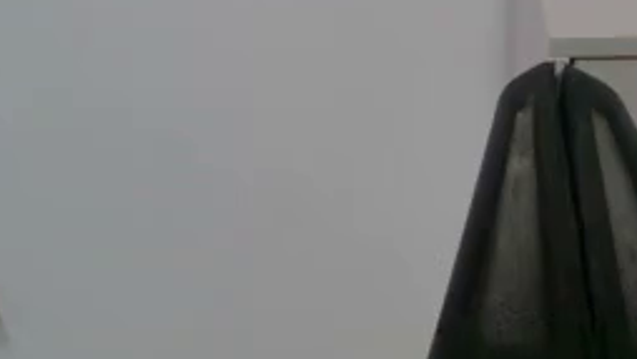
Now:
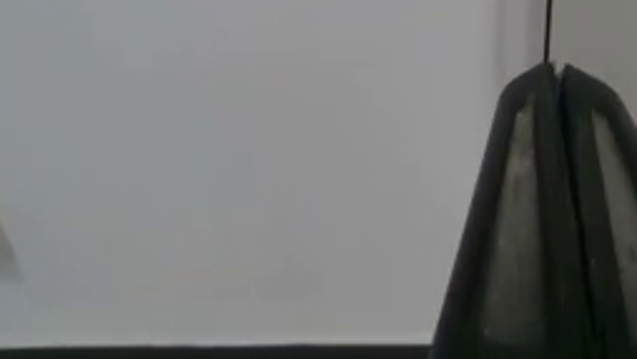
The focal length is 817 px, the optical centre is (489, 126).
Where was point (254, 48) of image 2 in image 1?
[248, 118]
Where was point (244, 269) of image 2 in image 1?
[240, 337]
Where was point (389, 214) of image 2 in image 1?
[392, 282]
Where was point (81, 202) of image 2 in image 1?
[68, 271]
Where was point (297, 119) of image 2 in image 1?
[294, 188]
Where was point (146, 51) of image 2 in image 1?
[133, 121]
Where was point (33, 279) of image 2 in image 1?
[20, 347]
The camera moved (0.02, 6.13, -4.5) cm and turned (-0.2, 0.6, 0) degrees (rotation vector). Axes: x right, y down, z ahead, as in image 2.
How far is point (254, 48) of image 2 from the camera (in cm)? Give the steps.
Match in image 1: (248, 118)
Lens distortion: small
Corrected for the turn = (248, 118) rotated by (0.2, -0.6, 0) degrees = (239, 115)
Disparity in y = 115 - 48 = 67 px
Pixels from centre = 115 - 126 = -11 px
Depth = (focal length * move down - pixels from centre * move ahead) / disparity = (817 * 6.13 - (-11) * (-4.5)) / 67 = (5008.21 - 49.5) / 67 = 4958.71 / 67 = 74.0 cm
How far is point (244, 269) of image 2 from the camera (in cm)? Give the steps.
Match in image 1: (240, 337)
Lens distortion: small
Corrected for the turn = (240, 337) rotated by (0.2, -0.6, 0) degrees = (231, 335)
Disparity in y = 335 - 269 = 66 px
Pixels from centre = 335 - 126 = 209 px
Depth = (focal length * move down - pixels from centre * move ahead) / disparity = (817 * 6.13 - 209 * (-4.5)) / 66 = (5008.21 - (-940.5)) / 66 = 5948.71 / 66 = 90.1 cm
